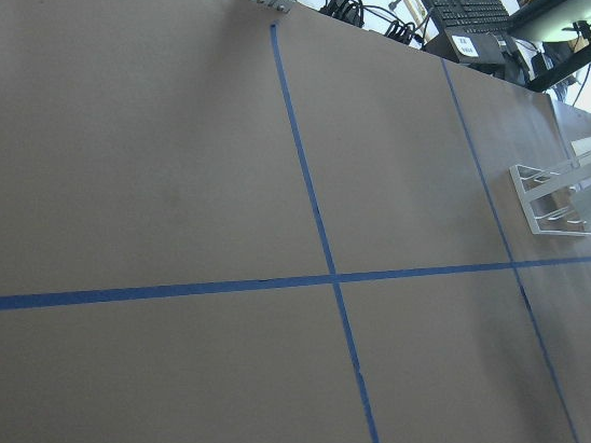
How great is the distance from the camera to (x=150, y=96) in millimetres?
503

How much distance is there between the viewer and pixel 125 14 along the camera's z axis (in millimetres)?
522

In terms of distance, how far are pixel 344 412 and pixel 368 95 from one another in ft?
1.470

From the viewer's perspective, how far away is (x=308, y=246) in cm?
55.7

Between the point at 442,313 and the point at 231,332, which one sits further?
the point at 442,313

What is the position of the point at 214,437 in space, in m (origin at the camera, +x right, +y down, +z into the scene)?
(-0.068, 0.179, 0.414)

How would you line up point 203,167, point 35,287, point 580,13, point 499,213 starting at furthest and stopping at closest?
point 580,13
point 499,213
point 203,167
point 35,287

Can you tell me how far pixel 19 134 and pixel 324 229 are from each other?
12.65 inches

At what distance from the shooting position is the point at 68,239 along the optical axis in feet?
1.322

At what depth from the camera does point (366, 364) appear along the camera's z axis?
54.3cm

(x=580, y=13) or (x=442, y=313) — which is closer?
(x=442, y=313)

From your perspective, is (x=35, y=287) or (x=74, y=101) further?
(x=74, y=101)

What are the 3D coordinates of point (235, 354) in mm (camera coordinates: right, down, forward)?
(-54, 121, 454)

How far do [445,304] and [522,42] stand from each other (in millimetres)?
1081

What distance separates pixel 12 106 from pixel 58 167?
63mm

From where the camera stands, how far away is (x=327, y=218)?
0.591 m

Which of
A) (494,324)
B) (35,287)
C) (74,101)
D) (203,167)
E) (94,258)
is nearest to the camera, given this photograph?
(35,287)

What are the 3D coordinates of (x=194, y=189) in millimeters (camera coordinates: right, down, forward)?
(-99, -32, 494)

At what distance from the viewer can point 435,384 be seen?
0.595m

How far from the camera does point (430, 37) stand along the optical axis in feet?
3.758

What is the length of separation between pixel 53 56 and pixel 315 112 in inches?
12.37

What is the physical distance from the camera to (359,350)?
0.544 m

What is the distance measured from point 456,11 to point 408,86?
0.584 m
